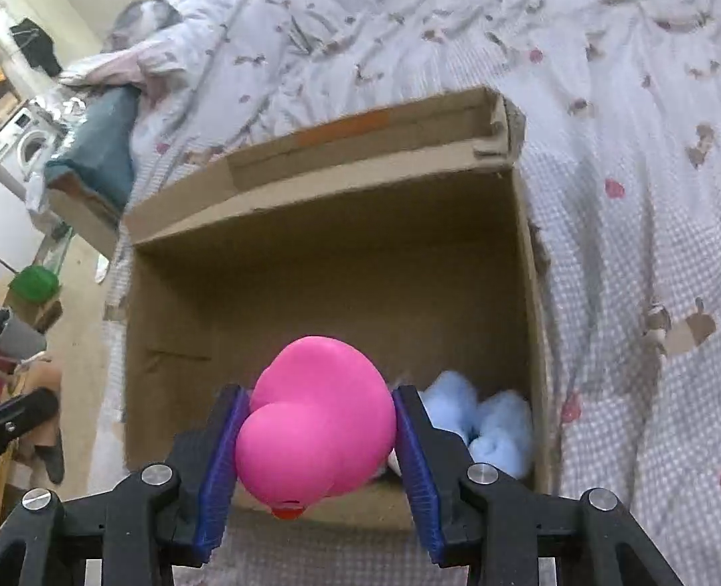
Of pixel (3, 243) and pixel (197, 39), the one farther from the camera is pixel (3, 243).
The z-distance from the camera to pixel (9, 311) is 1.375 m.
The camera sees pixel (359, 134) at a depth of 0.389 m.
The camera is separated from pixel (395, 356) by 0.307 m.
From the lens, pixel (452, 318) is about 0.299 m away.
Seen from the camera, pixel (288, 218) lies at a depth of 0.263 m.
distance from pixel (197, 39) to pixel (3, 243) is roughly 2.215 m
